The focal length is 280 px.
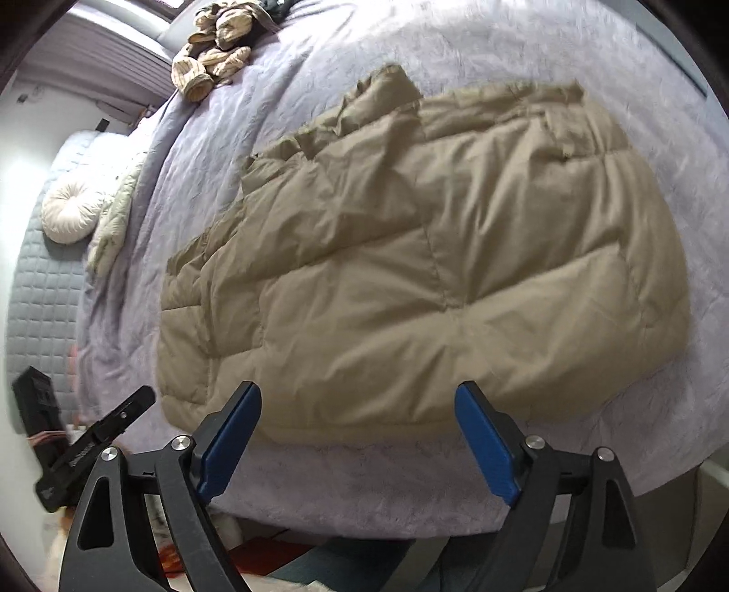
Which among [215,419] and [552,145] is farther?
[552,145]

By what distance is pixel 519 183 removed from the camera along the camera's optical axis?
0.438 feet

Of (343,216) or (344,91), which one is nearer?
(343,216)

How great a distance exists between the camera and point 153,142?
604mm

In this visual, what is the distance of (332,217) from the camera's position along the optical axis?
190 mm

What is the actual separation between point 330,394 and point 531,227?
6.25 inches

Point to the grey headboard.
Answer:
[41, 291]

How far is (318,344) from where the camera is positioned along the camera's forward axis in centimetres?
18.4

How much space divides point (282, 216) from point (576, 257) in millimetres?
207

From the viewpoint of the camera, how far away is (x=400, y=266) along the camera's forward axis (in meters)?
0.170

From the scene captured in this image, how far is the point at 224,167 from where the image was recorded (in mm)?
443

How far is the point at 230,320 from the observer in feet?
0.754

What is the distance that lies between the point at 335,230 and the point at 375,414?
124 millimetres

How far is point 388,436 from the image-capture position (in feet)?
0.568

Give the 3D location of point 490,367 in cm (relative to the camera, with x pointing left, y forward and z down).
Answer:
(-7.0, 13.5, 2.9)

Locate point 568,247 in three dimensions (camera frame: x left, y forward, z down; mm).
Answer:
(-117, 122, -36)

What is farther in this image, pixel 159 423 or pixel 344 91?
pixel 159 423

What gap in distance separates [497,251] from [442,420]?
0.336 feet

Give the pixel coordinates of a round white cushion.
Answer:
[68,210]
